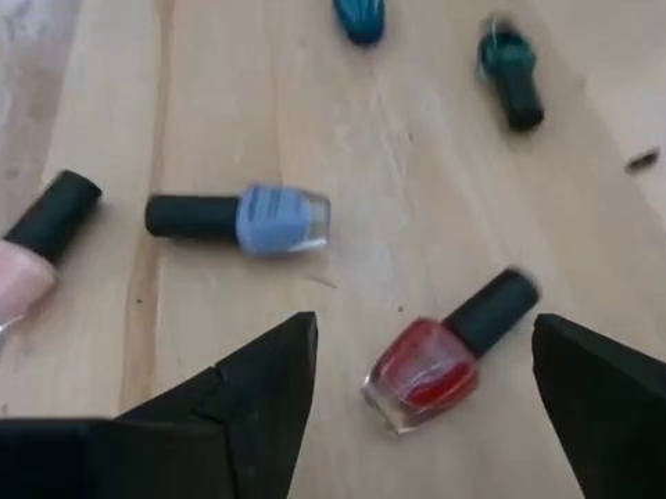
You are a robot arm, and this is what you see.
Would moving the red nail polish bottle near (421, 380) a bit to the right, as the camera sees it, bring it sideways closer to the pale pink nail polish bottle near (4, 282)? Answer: No
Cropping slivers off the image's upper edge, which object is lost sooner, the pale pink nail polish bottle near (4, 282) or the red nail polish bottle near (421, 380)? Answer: The pale pink nail polish bottle
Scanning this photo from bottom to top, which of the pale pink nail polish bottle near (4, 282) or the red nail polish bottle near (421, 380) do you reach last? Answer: The pale pink nail polish bottle
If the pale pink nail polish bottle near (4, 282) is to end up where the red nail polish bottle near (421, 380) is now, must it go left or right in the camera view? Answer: Right
